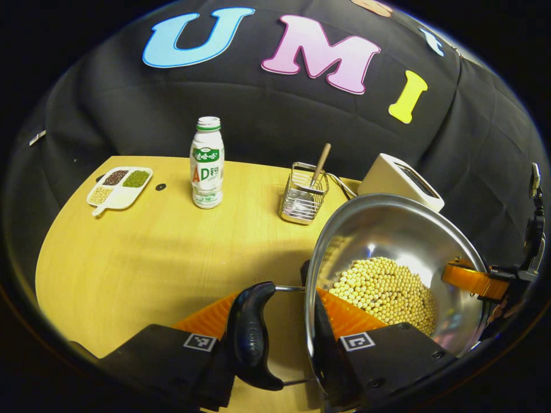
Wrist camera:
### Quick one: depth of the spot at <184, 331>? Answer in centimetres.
6.2 cm

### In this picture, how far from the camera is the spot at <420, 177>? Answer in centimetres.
38.0 cm

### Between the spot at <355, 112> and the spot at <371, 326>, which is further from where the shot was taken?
the spot at <355, 112>

